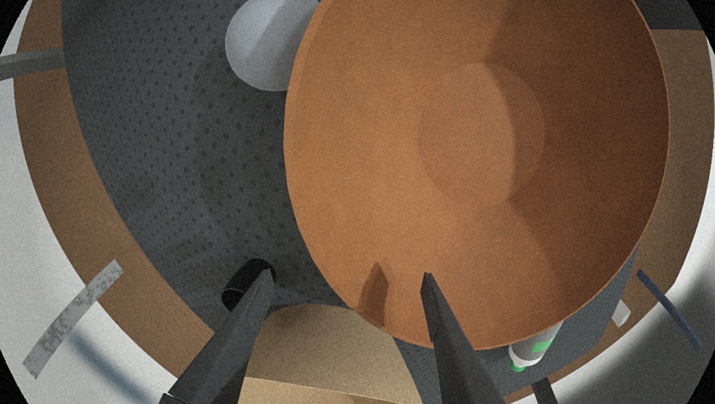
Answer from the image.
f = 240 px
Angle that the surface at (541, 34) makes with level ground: 51°
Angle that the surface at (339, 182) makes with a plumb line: 27°
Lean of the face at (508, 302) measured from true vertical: 27°
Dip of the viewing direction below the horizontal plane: 66°
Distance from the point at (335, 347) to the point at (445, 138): 19.5 cm
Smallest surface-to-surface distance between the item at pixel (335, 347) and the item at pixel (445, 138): 6.7 cm
